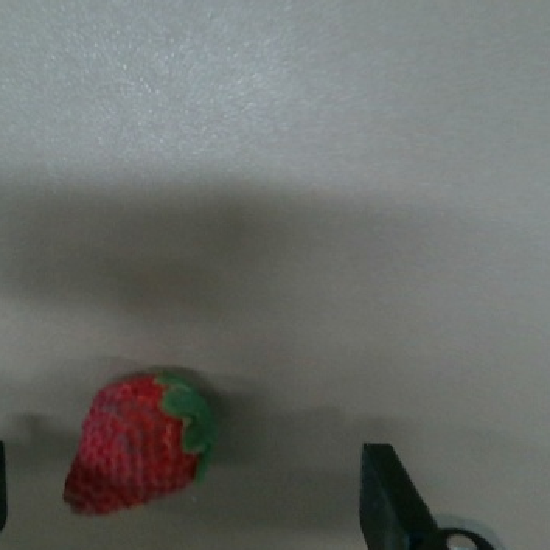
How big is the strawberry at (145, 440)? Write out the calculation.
Real size: about 3.4 cm
Opposite edges: (127, 506), (166, 372)
Size in the image = sqrt((166 - 127)^2 + (506 - 372)^2) = 140 px
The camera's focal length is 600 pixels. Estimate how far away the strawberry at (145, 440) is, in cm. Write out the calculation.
Distance from the camera = focal length * real size / size in the image = 600 * 3.4 / 140 = 14.6 cm
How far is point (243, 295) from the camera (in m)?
0.159
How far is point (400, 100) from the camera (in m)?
0.154
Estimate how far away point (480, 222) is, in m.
0.159
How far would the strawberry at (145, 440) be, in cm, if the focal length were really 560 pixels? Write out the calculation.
Distance from the camera = focal length * real size / size in the image = 560 * 3.4 / 140 = 13.6 cm
